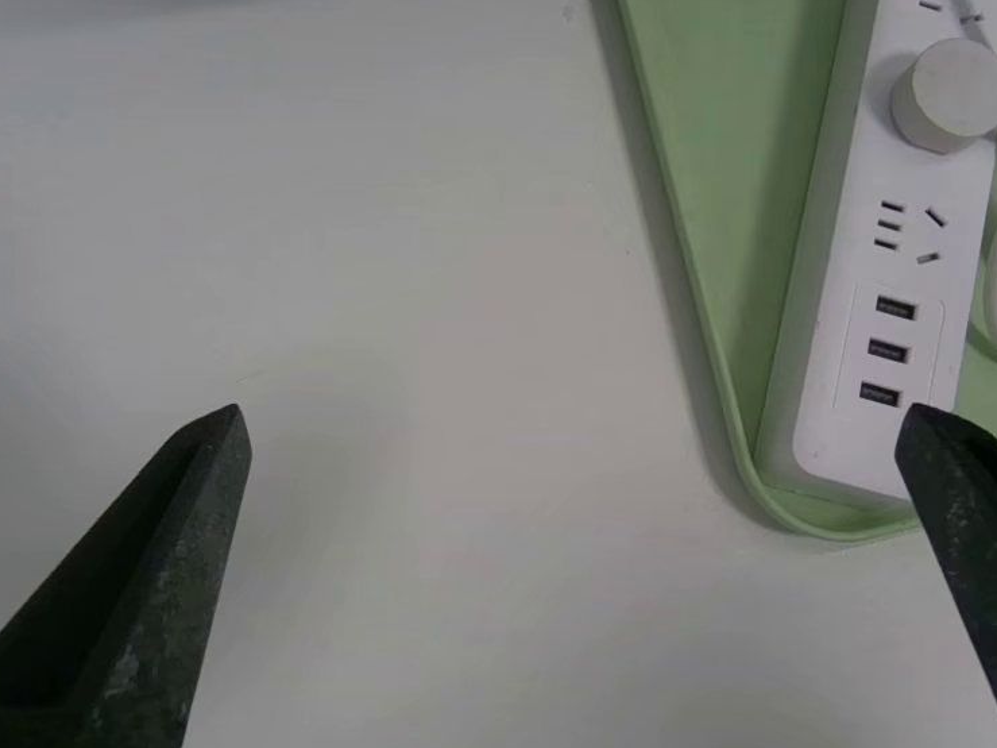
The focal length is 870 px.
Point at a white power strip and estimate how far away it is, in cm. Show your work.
Position in the image: (892, 227)
Edge pixels: (804, 214), (980, 249)
Apparent span = sqrt((980 - 804)^2 + (249 - 214)^2) = 179 px
Physical span ≈ 5.5 cm
Depth = focal length * physical span / apparent span = 870 * 5.5 / 179 = 26.7 cm
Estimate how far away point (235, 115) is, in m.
0.294
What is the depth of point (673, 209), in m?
0.294
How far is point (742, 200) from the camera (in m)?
0.302
